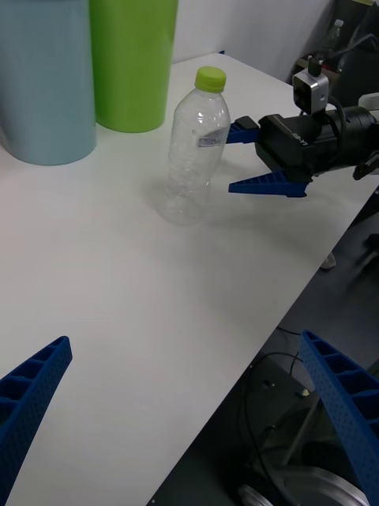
Q1. Give me the longest visible dimension of the bottle.
(a) 0.07m
(b) 0.12m
(c) 0.20m
A1. c

Q2. The bottle — how wide is it in reality?
(a) 0.06m
(b) 0.10m
A2. a

Q3. How far is the blue bin near (43, 80) away from the bottle near (193, 151)?
(a) 0.22m
(b) 0.11m
(c) 0.47m
A3. a

